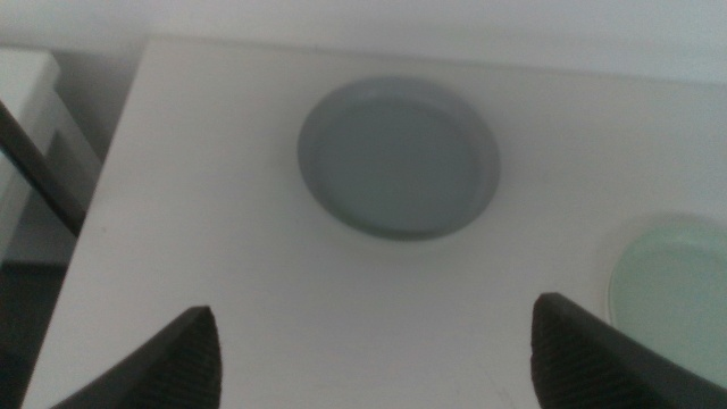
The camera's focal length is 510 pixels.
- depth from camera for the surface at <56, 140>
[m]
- 0.562 m
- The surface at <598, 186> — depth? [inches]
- 19.3 in
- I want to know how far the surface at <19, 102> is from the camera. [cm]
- 47.5 cm
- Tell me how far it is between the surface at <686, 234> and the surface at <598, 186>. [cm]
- 8.5 cm
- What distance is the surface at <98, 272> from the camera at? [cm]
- 40.9 cm
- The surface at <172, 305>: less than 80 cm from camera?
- yep
